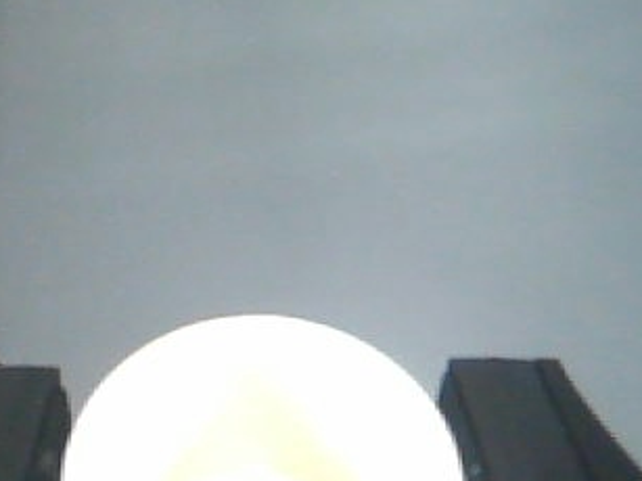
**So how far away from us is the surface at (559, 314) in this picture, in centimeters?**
around 157.1cm

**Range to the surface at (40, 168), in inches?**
around 69.3in

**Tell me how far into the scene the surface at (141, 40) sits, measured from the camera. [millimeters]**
around 2001mm

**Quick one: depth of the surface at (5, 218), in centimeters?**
around 167.8cm

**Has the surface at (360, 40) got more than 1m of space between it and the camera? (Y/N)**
Y

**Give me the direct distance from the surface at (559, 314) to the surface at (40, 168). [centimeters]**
around 88.7cm

